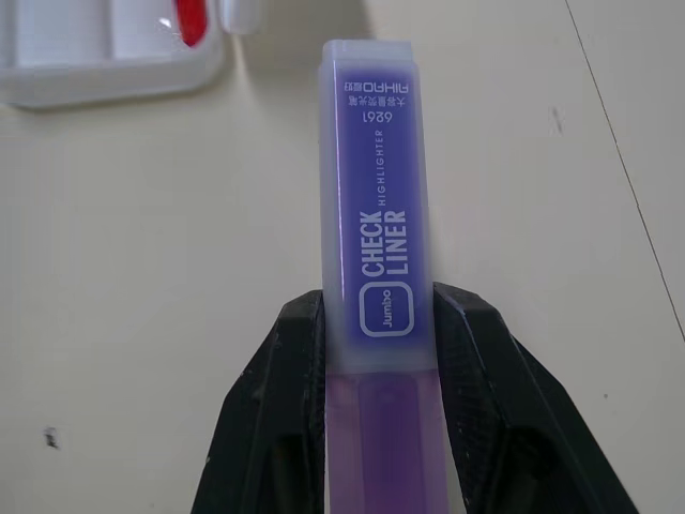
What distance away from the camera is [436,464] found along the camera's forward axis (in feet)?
0.294

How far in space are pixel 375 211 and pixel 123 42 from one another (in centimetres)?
13.4

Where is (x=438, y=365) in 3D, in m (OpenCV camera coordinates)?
(0.021, 0.023, 0.087)

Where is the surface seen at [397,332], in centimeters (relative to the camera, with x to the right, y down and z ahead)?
(1.2, 1.6, 8.7)

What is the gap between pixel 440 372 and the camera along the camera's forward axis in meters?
0.087

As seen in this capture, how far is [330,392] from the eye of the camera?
0.289 feet

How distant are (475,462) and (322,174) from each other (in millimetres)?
64

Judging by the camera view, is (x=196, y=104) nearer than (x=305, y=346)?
No

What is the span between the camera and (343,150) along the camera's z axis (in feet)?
0.297

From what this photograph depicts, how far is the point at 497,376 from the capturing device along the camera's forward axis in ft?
0.210

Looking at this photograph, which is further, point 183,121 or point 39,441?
point 183,121

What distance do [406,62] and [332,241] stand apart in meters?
0.045

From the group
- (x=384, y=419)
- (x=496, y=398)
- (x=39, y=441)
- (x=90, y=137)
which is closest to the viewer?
(x=496, y=398)

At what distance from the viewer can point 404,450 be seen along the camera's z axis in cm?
8.8

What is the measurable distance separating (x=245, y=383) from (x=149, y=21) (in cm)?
15.7

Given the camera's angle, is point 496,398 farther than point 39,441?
No

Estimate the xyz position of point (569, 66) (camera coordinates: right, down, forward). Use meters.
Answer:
(0.101, -0.082, 0.179)

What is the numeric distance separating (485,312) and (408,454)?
0.117 feet

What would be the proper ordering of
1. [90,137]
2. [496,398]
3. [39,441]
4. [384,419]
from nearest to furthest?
[496,398] < [384,419] < [39,441] < [90,137]

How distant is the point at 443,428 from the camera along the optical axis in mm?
90

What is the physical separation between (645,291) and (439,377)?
0.117 meters

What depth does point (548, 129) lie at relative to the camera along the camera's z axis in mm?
170

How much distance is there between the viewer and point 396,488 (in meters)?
0.088
